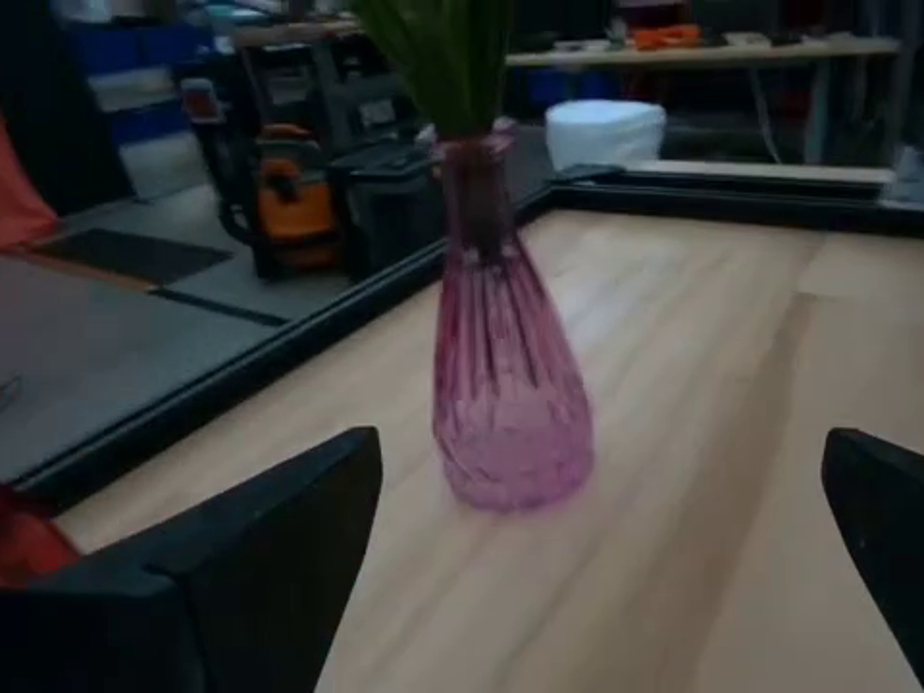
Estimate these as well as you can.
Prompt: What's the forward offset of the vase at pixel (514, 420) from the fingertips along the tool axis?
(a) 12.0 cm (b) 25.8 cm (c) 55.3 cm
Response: (a)

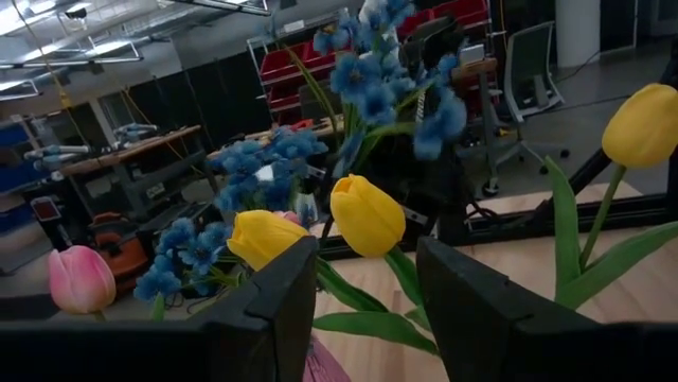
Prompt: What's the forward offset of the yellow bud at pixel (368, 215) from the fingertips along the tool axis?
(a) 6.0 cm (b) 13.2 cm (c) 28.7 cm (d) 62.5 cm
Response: (a)

